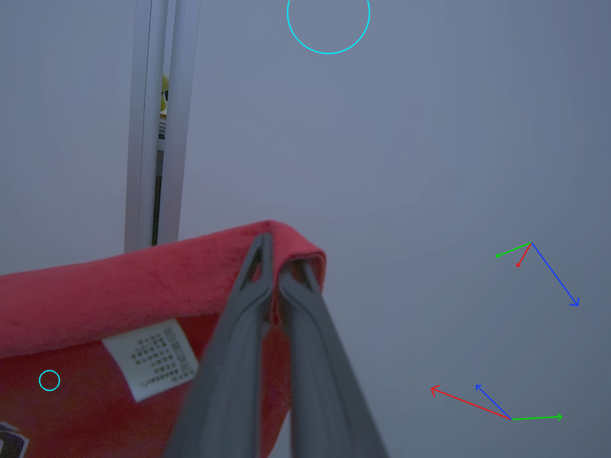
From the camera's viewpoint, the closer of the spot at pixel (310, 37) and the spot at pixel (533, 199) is the spot at pixel (310, 37).
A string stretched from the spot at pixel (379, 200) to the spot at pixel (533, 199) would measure 0.249 m.
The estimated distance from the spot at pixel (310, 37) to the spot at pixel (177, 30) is 0.176 m.
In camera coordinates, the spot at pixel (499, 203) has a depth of 0.508 m.
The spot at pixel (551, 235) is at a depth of 0.533 m.
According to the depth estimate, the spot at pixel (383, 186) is 0.480 m from the camera.
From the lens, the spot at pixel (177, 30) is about 0.391 m away.
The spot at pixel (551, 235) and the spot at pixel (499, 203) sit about 0.115 m from each other.
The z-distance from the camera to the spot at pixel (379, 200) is 0.485 m.
